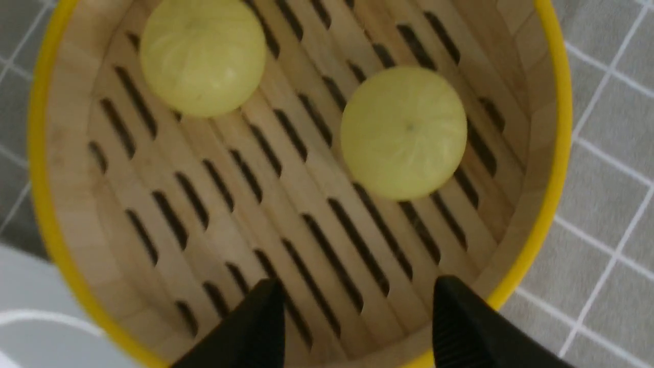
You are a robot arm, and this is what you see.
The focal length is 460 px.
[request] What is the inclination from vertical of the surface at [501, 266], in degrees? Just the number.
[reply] 18
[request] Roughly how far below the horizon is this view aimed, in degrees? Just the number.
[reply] 82
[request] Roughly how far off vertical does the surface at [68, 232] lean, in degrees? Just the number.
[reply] 24
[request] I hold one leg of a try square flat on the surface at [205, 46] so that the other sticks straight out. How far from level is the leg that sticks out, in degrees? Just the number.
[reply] 75
